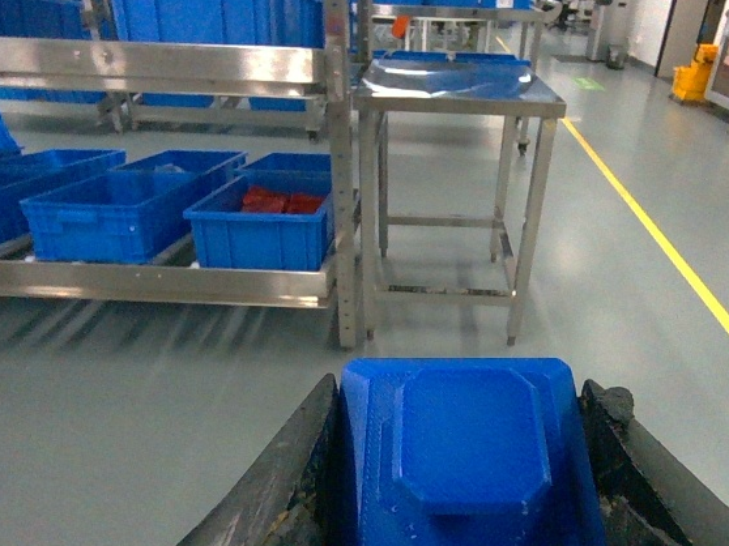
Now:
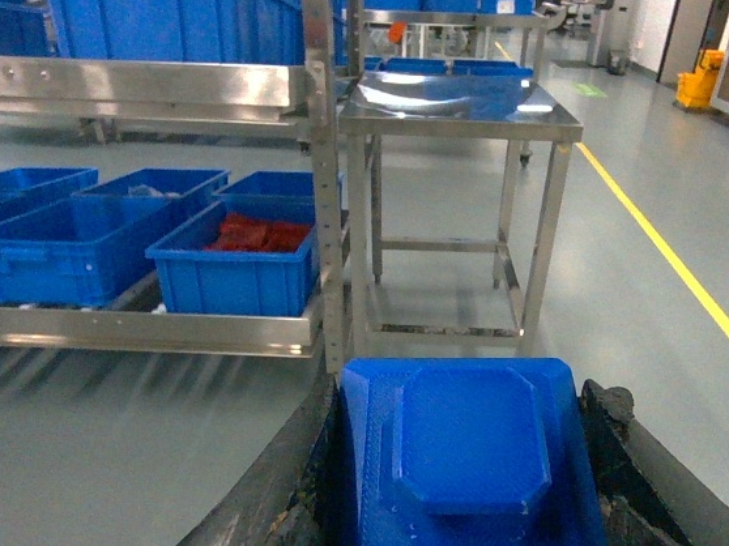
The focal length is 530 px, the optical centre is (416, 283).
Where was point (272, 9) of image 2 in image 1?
[296, 2]
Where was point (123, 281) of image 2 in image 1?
[161, 242]
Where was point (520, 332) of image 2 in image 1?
[513, 292]
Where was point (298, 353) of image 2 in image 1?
[315, 305]
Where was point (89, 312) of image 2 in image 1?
[133, 267]
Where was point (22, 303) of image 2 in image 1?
[73, 260]
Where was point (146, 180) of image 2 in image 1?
[172, 160]
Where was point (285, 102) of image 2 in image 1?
[309, 79]
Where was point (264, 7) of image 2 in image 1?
[289, 0]
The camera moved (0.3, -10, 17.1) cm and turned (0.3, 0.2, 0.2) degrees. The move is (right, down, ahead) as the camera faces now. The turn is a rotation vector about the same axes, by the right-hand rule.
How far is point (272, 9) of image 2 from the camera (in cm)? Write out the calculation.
In image 1: (296, 2)
Lens distortion: small
Corrected for the turn = (296, 2) rotated by (-0.3, -0.2, -0.2) degrees = (293, 6)
Shift in x = 293 − 272 = 21 px
Pixels from centre = 293 − 416 = -123 px
Depth = (focal length × move right − pixels from centre × move ahead) ÷ shift = (530 × 0.3 − (-123) × 17.1) ÷ 21 = (159 − (-2103.3)) ÷ 21 = 2262.3 ÷ 21 = 107.7 cm
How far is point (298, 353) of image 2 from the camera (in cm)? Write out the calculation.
In image 1: (315, 305)
Lens distortion: small
Corrected for the turn = (315, 305) rotated by (-0.3, -0.2, -0.2) degrees = (313, 308)
Shift in y = 308 − 353 = -45 px
Pixels from centre = 308 − 283 = 25 px
Depth = (focal length × move down − pixels from centre × move ahead) ÷ shift = (530 × (-10) − 25 × 17.1) ÷ (-45) = (-5300 − 427.5) ÷ (-45) = -5727.5 ÷ (-45) = 127.3 cm
